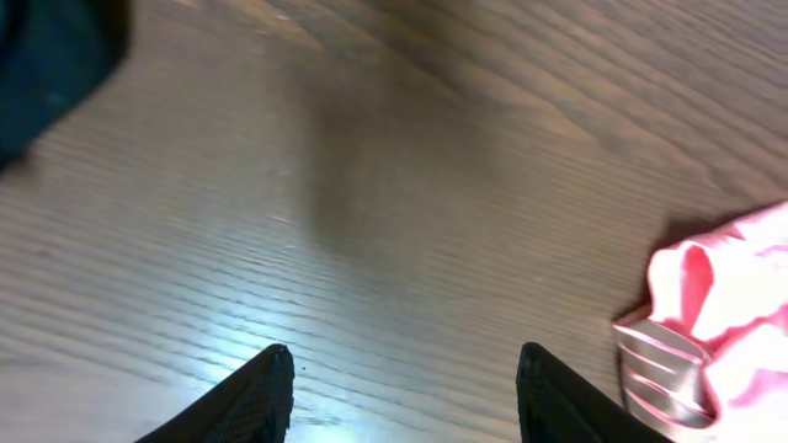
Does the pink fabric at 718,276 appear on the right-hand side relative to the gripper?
Yes
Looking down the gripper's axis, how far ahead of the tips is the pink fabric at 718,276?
12.3 cm
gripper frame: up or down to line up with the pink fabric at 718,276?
Down
